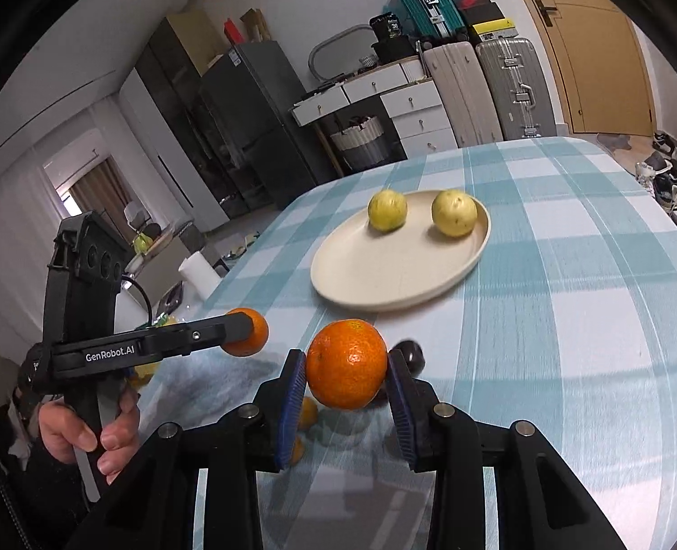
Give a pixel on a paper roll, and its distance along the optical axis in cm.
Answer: (199, 273), 62 centimeters
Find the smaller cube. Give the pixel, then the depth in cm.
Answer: Smaller cube not visible.
